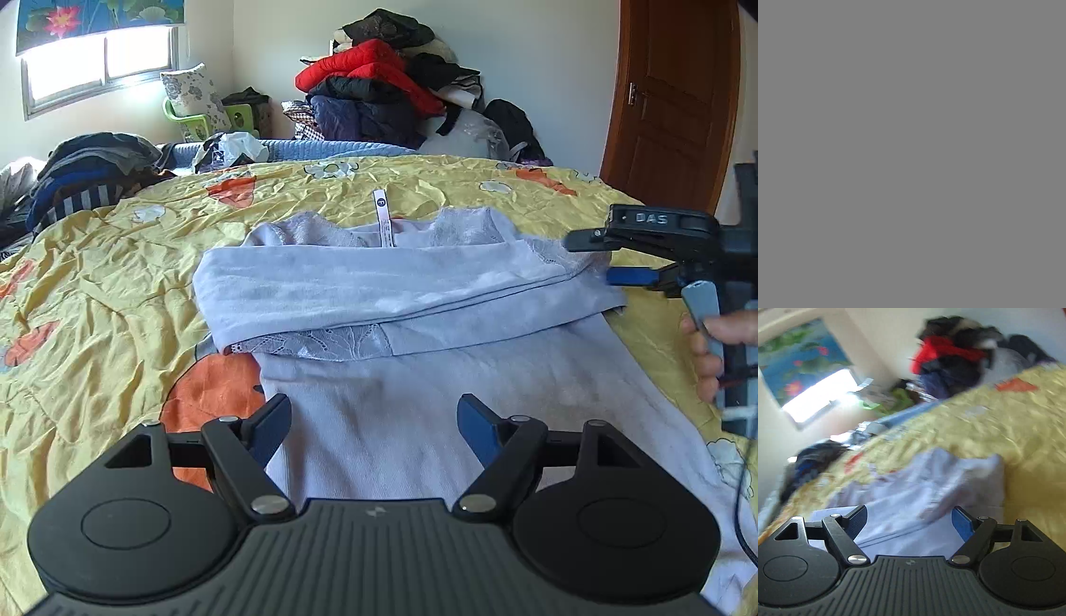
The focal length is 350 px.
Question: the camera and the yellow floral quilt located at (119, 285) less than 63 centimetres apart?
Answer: Yes

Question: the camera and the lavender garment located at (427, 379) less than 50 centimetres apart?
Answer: Yes

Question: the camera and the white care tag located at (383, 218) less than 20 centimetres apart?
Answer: No

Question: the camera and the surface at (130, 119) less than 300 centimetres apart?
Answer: Yes

